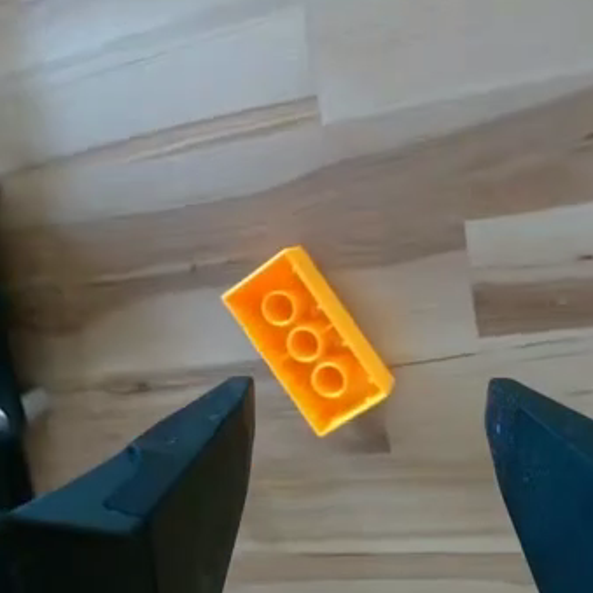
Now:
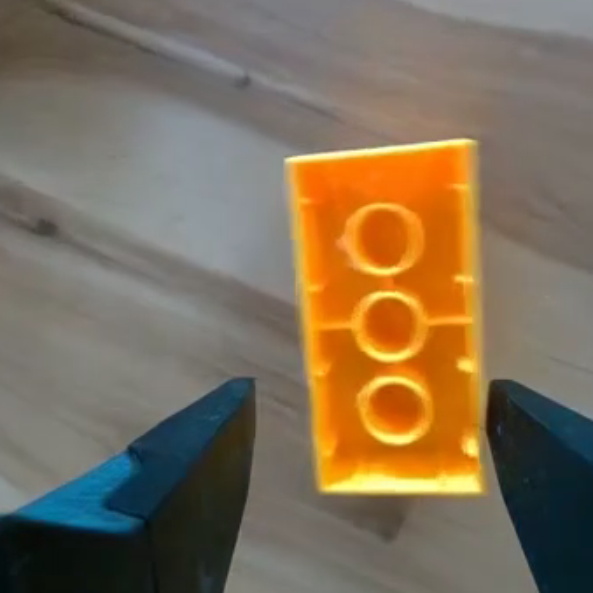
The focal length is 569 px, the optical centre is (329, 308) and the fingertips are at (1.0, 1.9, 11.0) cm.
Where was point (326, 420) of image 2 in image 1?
[297, 399]
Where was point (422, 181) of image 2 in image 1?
[282, 274]
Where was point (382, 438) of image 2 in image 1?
[331, 396]
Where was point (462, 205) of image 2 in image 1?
[301, 276]
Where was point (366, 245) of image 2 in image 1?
[274, 314]
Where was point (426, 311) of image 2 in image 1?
[315, 329]
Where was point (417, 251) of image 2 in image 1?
[296, 305]
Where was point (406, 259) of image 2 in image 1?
[294, 311]
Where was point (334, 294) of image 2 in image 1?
[274, 342]
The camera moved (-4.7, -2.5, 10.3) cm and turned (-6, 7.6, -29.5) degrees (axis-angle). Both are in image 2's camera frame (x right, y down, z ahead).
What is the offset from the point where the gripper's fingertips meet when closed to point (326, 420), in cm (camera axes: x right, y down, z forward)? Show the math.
Same point in image 1: (297, 399)
Lens distortion: small
With the camera's turn undone = (297, 399) rotated by (6, -7.6, 29.5) degrees = (198, 295)
Disparity in x = 198 − 326 = -128 px
Pixels from centre = 198 − 329 = -131 px
Depth = (focal length × move right − pixels from centre × move ahead) / disparity = (569 × (-4.7) − (-131) × 10.3) / (-128) = (-2674.3 − (-1349.3)) / (-128) = -1325 / (-128) = 10.4 cm
Right of the camera = (x − centre x) × depth / focal length = (326 − 329) × 10.4 / 569 = -0.1 cm
Down from the camera = (y − centre y) × depth / focal length = (420 − 308) × 10.4 / 569 = 2.0 cm
Offset = (right, down, depth) − fingertips = (-0.1, 2.0, 10.4) − (1.0, 1.9, 11.0) = (-1.1, 0.1, -0.6) cm
Between the fingers? yes
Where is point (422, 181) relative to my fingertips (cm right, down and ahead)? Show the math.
Same point in image 1: (282, 274)
Lens distortion: small
With the camera's turn undone = (282, 274) rotated by (6, -7.6, 29.5) degrees = (246, 176)
Disparity in x = 246 − 422 = -176 px
Pixels from centre = 246 − 329 = -83 px
Depth = (focal length × move right − pixels from centre × move ahead) / disparity = (569 × (-4.7) − (-83) × 10.3) / (-176) = (-2674.3 − (-854.9)) / (-176) = -1819.4 / (-176) = 10.3 cm
Right of the camera = (x − centre x) × depth / focal length = (422 − 329) × 10.3 / 569 = 1.7 cm
Down from the camera = (y − centre y) × depth / focal length = (181 − 308) × 10.3 / 569 = -2.3 cm
Offset = (right, down, depth) − fingertips = (1.7, -2.3, 10.3) − (1.0, 1.9, 11.0) = (0.7, -4.2, -0.7) cm
Between the fingers? no
